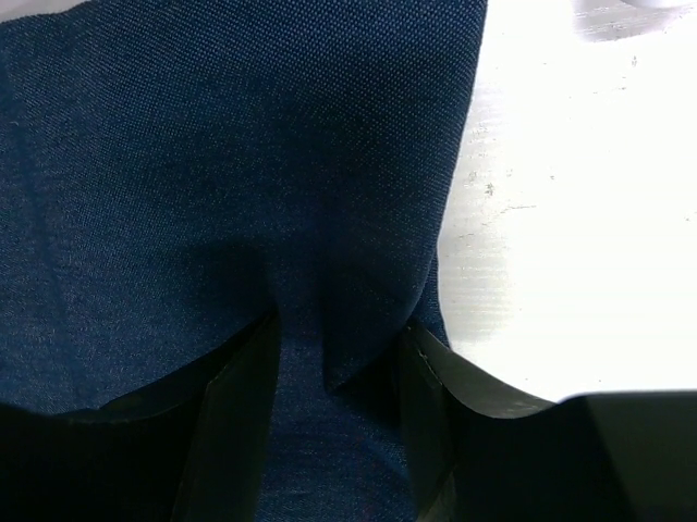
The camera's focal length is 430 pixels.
The denim located at 218,163 is at a depth of 132mm.
In the comparison between point 653,20 and point 14,377, the closer to the camera is point 653,20.
The actual distance between point 464,178 and the denim located at 218,163 is close to 76mm.
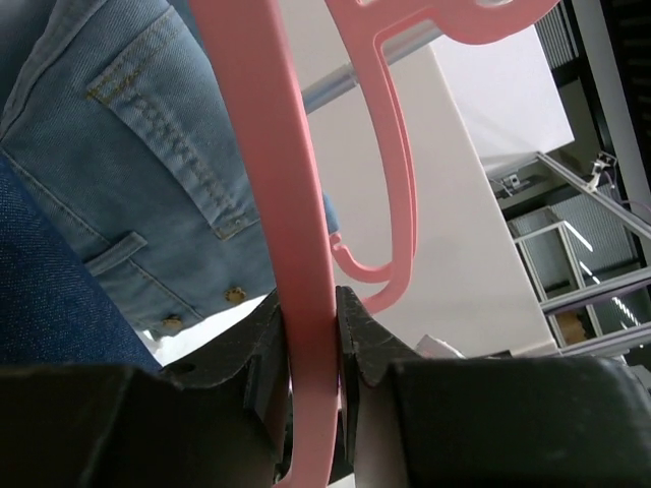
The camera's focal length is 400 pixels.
Point 65,109 is at a depth of 227mm.
In the comparison between point 214,50 and the white panel located at 478,92, the closer to the camera is point 214,50.
The actual distance between the light-blue jeans located at 133,133 and the white panel located at 478,92 is close to 2112mm.
